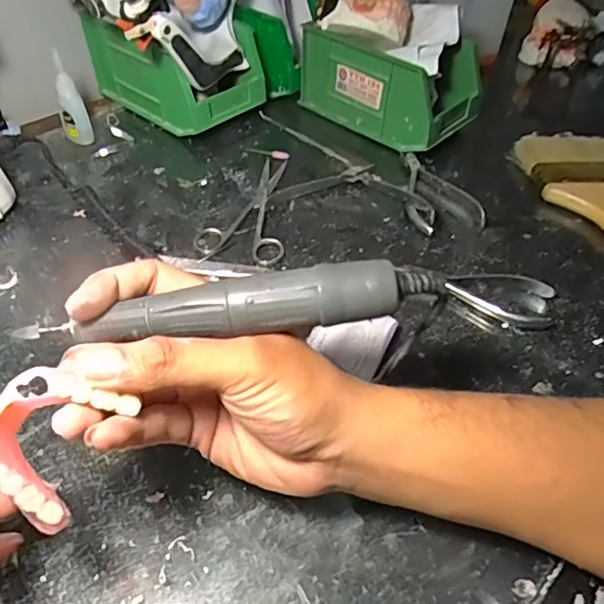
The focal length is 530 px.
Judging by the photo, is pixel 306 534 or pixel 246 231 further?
pixel 246 231

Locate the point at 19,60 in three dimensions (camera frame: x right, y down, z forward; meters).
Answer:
(-0.287, -0.245, 0.541)

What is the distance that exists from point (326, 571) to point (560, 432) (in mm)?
133

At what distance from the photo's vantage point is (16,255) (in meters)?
0.418

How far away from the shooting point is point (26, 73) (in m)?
0.551

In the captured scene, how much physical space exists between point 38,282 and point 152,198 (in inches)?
5.00

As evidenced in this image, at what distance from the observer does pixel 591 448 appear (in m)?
0.241

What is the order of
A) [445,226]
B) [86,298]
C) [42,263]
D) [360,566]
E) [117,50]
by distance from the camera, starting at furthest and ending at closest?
1. [117,50]
2. [445,226]
3. [42,263]
4. [360,566]
5. [86,298]

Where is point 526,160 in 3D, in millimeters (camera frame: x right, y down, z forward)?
(221, -139, 526)

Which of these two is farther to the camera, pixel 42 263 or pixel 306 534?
pixel 42 263

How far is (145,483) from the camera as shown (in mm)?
297

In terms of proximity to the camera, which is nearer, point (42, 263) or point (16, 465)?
point (16, 465)

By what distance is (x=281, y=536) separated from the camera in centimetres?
28.1

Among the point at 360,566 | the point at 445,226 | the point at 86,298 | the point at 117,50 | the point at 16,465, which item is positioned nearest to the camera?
the point at 16,465

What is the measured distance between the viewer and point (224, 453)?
0.257 meters

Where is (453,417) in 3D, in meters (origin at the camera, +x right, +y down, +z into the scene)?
(0.069, 0.053, 0.245)

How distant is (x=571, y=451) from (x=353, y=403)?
0.101 m

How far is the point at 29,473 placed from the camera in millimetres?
204

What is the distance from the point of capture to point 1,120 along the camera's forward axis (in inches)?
20.36

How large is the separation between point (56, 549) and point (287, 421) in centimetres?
14.8

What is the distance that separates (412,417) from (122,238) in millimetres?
283

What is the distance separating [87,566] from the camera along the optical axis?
0.871 ft

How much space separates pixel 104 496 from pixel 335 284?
177mm
